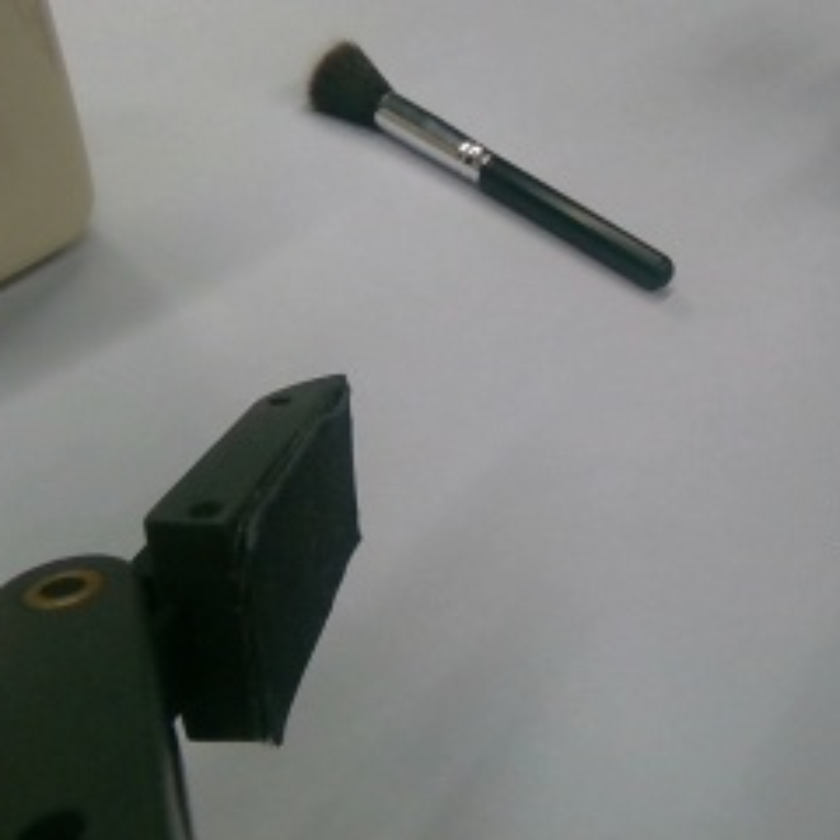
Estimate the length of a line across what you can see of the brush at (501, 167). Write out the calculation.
True span: about 14.4 cm
Edges: (316, 67), (670, 259)
Span in pixels = sqrt((670 - 316)^2 + (259 - 67)^2) = 403 px
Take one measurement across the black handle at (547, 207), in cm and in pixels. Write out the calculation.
True span: about 7.5 cm
Edges: (482, 168), (668, 280)
Span in pixels = sqrt((668 - 482)^2 + (280 - 168)^2) = 217 px
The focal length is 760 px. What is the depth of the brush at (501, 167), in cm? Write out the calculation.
Distance from the camera = focal length * true span / span in pixels = 760 * 14.4 / 403 = 27.2 cm
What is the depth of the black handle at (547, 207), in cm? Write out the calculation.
Distance from the camera = focal length * true span / span in pixels = 760 * 7.5 / 217 = 26.3 cm
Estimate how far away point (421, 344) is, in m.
0.222
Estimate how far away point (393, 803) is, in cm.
14.7
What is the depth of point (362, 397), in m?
0.206
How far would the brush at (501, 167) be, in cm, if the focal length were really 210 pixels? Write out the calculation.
Distance from the camera = focal length * true span / span in pixels = 210 * 14.4 / 403 = 7.5 cm
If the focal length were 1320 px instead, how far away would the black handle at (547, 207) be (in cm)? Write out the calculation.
Distance from the camera = focal length * true span / span in pixels = 1320 * 7.5 / 217 = 45.6 cm
